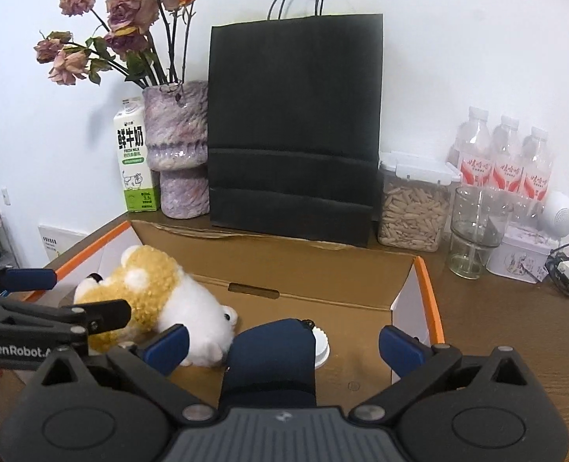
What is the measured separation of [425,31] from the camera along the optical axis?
13.68 inches

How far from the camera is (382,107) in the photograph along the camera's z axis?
0.430m

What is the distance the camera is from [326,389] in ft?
0.666

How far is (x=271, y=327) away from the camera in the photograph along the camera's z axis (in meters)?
0.214

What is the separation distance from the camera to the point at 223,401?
166 mm

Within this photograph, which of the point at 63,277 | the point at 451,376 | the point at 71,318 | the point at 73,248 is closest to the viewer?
the point at 451,376

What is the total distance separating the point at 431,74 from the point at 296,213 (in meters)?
0.319

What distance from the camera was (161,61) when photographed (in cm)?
39.7

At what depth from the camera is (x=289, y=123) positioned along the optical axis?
38.1cm

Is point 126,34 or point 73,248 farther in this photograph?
point 73,248

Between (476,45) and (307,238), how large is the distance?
0.437 meters

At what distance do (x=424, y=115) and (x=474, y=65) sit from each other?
136mm

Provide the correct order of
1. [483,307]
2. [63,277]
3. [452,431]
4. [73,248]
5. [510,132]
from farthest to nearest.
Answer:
[73,248]
[510,132]
[483,307]
[63,277]
[452,431]

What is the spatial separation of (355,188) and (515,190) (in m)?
0.273

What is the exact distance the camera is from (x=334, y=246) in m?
0.270

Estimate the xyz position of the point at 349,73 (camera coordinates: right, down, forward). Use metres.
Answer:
(0.081, -0.199, 0.322)

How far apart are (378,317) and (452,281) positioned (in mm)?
137

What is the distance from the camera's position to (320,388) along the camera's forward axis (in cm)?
20.5

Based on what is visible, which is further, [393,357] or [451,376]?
[393,357]

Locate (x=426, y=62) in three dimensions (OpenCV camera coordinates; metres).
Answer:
(0.224, -0.276, 0.372)

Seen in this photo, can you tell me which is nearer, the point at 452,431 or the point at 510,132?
the point at 452,431

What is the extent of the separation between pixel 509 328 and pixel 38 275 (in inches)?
18.68

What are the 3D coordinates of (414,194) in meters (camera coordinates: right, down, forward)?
(0.176, -0.052, 0.368)
